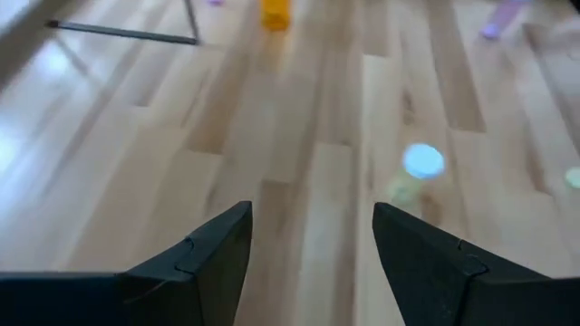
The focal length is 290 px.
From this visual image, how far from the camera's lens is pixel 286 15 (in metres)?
0.380

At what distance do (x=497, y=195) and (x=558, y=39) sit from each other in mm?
293

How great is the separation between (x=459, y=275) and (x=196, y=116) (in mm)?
286

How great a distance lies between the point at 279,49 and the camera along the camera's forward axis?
36.2cm

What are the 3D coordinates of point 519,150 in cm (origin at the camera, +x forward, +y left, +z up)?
(29.5, -23.1, 1.5)

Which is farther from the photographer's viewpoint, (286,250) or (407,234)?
(286,250)

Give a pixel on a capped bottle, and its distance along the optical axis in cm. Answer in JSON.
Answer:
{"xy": [423, 161], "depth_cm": 21.1}

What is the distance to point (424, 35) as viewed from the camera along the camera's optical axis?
0.389 metres

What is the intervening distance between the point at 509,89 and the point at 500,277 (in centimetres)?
37.3

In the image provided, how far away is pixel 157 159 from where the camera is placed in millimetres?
274

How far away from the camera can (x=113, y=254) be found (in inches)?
9.01

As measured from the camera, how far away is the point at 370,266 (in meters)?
0.232

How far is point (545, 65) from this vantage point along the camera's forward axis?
366mm

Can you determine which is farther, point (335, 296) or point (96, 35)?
point (96, 35)

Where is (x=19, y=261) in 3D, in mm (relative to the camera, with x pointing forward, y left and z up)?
(224, 210, -73)

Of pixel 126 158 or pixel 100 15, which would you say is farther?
pixel 100 15

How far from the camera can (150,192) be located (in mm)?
257

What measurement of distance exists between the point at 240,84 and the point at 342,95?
11.4 cm
